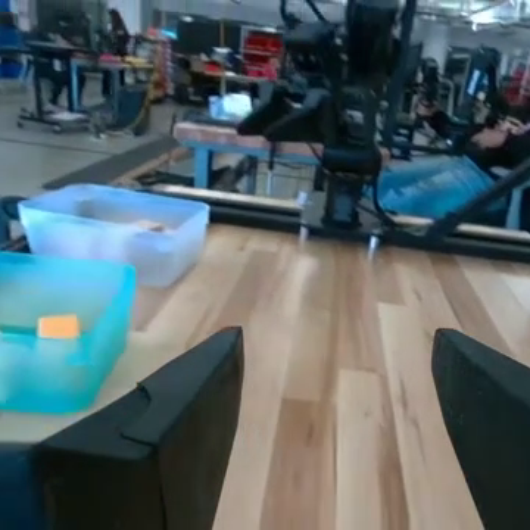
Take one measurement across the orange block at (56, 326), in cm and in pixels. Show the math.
True size ≈ 3.0 cm
Endpoints: (39, 326), (78, 326)
Size in pixels = 78 - 39 = 39 px
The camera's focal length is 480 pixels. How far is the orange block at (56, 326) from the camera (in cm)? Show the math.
Depth = focal length · true size / size in pixels = 480 · 3.0 / 39 = 36.9 cm
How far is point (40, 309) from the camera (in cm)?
42.2
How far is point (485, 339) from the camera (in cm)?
50.0
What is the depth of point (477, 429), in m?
0.087
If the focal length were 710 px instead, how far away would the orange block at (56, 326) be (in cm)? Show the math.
Depth = focal length · true size / size in pixels = 710 · 3.0 / 39 = 54.6 cm
